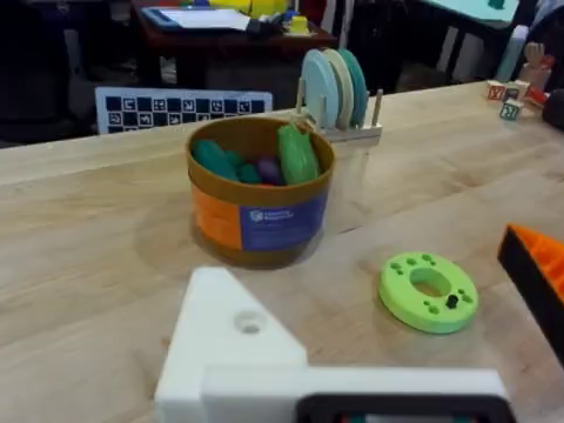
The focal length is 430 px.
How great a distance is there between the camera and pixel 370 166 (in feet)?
1.95

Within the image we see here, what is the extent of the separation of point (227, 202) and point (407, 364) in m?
0.20

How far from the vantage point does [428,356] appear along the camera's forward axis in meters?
0.34

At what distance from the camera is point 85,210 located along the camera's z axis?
46.0cm

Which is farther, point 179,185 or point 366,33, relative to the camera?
point 366,33

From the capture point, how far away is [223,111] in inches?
63.83

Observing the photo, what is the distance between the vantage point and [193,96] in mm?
1583

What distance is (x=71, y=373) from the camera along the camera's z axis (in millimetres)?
309

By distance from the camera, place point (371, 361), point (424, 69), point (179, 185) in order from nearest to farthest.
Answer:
point (371, 361)
point (179, 185)
point (424, 69)

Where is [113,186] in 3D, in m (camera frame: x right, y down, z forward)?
(-0.192, -0.029, 0.502)

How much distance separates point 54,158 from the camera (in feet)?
1.77

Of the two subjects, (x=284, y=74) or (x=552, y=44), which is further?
(x=284, y=74)

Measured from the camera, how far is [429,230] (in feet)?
1.59

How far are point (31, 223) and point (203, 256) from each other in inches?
6.92

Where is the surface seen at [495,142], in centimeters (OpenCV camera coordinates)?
(36.0, -11.6, 70.4)

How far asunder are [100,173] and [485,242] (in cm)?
45.6

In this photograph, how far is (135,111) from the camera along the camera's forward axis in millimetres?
1557

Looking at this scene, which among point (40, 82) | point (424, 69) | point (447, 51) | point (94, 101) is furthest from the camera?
point (447, 51)

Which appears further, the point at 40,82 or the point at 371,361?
the point at 40,82

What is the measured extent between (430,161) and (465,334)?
0.32 metres

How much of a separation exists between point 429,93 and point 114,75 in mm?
2807

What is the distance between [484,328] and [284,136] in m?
0.26

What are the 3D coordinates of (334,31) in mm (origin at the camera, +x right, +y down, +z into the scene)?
(337, -1154, 2739)
